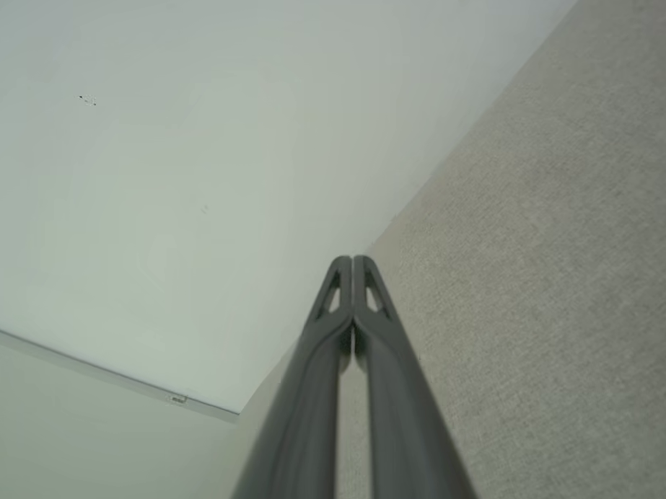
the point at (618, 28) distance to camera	25 cm
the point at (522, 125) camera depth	30 cm
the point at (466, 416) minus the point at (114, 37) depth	-33 cm
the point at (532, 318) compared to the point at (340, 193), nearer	the point at (532, 318)
